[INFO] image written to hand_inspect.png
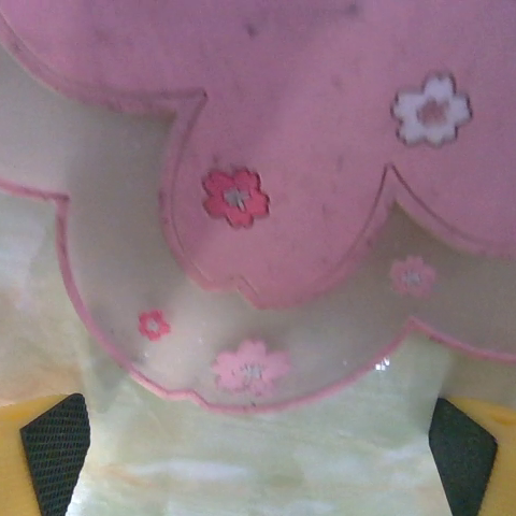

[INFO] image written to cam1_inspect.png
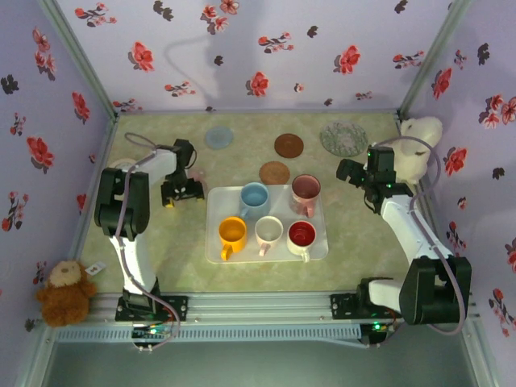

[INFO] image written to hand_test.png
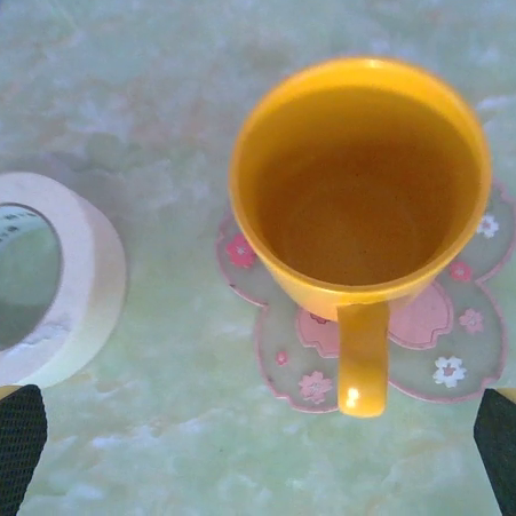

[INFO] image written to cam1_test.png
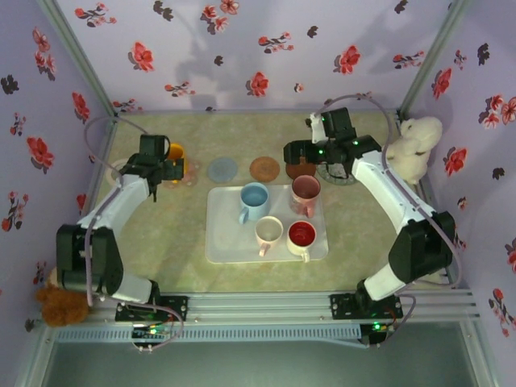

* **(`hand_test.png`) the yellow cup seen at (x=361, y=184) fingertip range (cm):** 16.3
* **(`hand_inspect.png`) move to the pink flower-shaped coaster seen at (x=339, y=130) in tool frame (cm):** right 1.2, up 5.8, back 0.3
